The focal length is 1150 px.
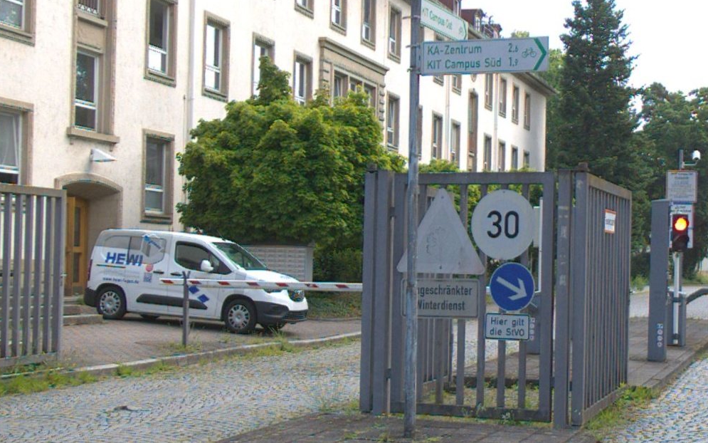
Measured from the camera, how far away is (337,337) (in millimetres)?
23389

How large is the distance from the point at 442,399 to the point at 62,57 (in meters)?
17.0

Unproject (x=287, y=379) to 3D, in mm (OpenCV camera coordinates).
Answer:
(-839, 1922, 14745)

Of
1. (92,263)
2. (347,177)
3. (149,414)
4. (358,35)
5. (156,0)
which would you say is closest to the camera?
(149,414)

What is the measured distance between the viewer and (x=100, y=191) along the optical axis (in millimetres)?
28412

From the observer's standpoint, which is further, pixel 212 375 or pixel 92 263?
pixel 92 263

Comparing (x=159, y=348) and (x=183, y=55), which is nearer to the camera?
(x=159, y=348)

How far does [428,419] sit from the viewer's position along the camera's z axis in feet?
31.7

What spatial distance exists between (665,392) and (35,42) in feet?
57.1

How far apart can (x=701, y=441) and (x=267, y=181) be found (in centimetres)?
1752

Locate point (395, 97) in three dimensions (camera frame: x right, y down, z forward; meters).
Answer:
(1.72, -4.85, 47.37)

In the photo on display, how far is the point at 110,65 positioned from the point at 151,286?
7656mm

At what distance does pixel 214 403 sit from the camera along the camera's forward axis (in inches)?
474

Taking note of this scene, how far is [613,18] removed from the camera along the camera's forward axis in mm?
68911

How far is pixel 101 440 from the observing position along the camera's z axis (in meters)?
9.64

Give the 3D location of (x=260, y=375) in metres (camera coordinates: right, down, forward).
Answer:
(-1.27, 1.99, 15.64)

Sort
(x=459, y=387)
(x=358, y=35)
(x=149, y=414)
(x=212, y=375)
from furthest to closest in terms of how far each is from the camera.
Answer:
(x=358, y=35)
(x=212, y=375)
(x=459, y=387)
(x=149, y=414)

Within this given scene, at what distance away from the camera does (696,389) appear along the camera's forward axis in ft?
44.2

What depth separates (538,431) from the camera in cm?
898

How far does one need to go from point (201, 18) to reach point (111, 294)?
37.8 ft

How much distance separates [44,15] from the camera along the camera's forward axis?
1026 inches

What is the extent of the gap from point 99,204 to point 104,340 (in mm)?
10385
